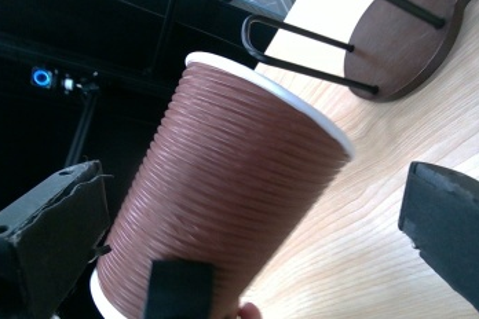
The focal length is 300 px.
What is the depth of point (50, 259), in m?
0.079
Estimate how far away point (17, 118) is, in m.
1.272
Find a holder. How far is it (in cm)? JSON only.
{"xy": [397, 48], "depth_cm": 24.7}
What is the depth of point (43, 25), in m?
1.220
